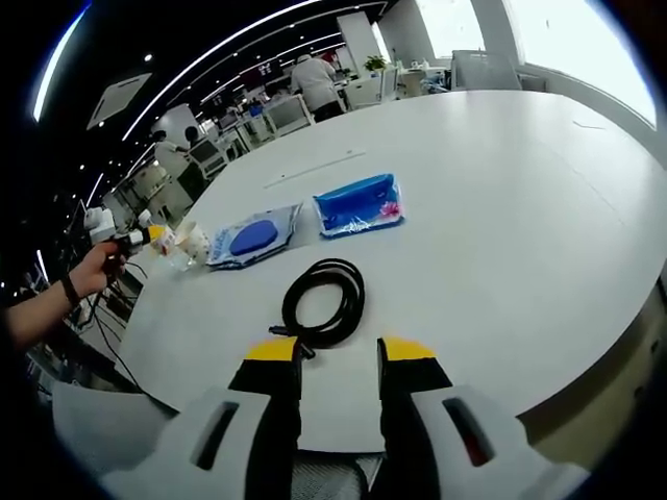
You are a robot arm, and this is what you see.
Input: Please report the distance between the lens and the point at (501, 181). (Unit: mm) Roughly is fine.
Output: 287
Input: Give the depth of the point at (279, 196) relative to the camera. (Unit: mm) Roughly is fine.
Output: 511
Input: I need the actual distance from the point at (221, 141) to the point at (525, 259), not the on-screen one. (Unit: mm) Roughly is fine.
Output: 3411
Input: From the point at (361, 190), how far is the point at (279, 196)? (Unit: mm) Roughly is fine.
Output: 255
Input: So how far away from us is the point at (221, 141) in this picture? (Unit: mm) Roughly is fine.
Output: 2595
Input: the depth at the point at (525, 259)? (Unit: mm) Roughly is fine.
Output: 188
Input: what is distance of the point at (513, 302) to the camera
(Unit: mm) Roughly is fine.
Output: 167
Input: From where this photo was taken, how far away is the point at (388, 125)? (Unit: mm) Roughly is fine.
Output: 633
